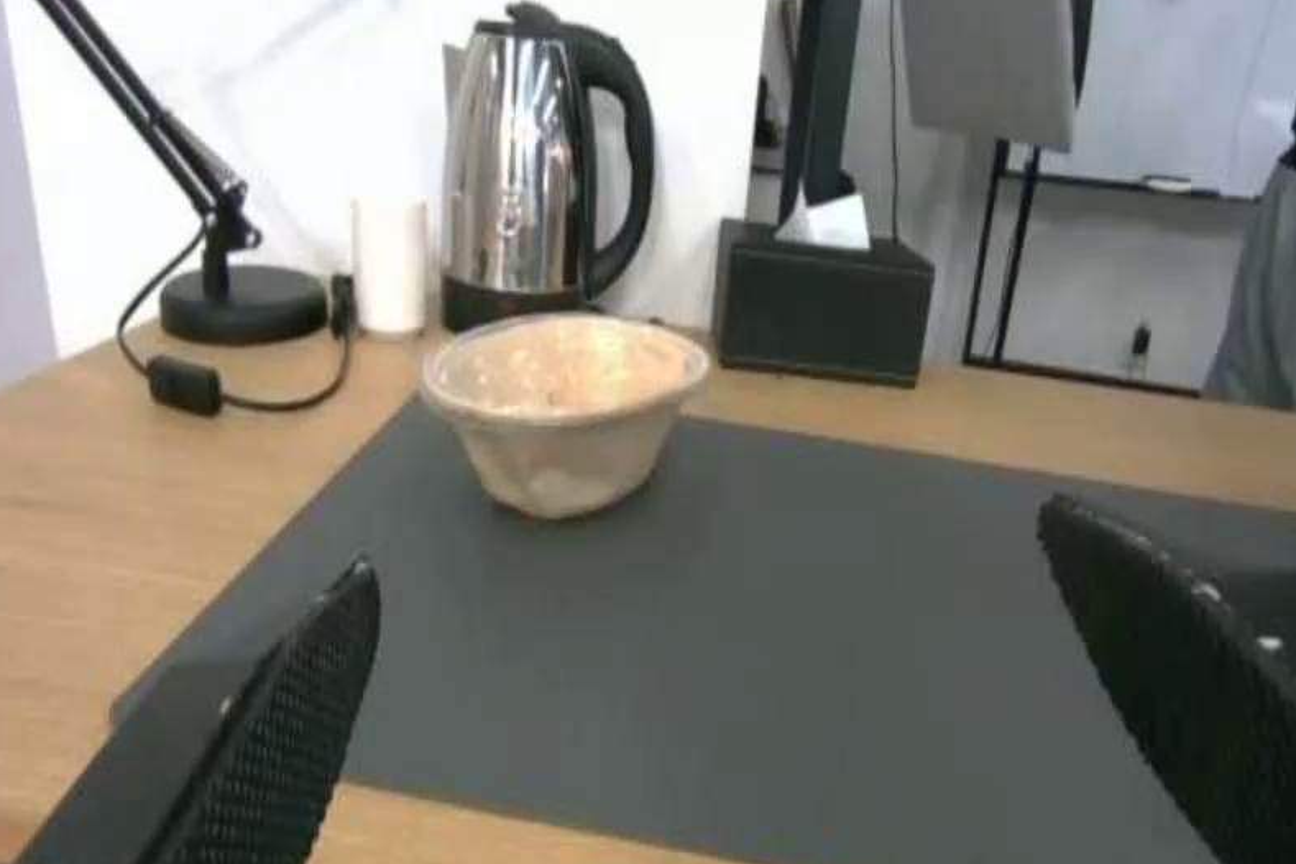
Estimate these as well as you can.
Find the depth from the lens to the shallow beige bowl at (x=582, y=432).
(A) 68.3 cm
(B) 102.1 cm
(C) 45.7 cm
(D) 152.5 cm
C
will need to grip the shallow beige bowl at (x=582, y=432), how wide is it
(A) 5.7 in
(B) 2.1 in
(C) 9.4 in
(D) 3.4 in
A
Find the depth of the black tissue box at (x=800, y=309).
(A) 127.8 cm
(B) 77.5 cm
B
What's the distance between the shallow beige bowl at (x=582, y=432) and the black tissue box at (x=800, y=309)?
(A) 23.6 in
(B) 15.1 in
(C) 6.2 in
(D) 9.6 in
B
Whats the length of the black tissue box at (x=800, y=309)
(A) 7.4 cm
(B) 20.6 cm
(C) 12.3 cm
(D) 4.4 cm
B
